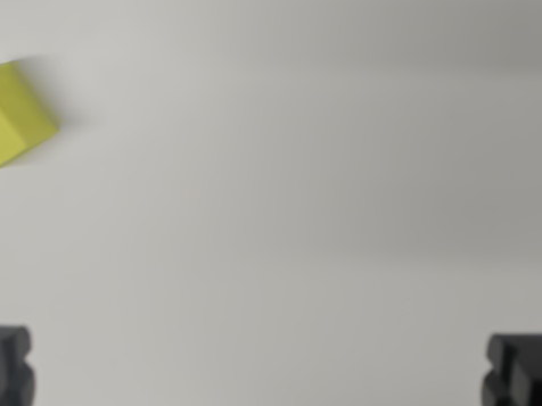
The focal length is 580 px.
Length of the straight line joining the surface at (364, 100) and the surface at (294, 150)? Give it in millimeters.
approx. 59 millimetres
Say the depth of the surface at (364, 100). Give it in millimeters.
approx. 391 millimetres
Distance of the surface at (294, 150) from the lens? Give it in millimeters.
approx. 400 millimetres
Q: distance between the surface at (411, 362) and the surface at (319, 367)? Give it in millimeters.
approx. 71 millimetres
Give me the depth of the surface at (181, 245). Give it in millimeters.
approx. 420 millimetres
If I'm looking through this camera, how far away is the surface at (408, 16)? Give it in millimeters.
approx. 375 millimetres
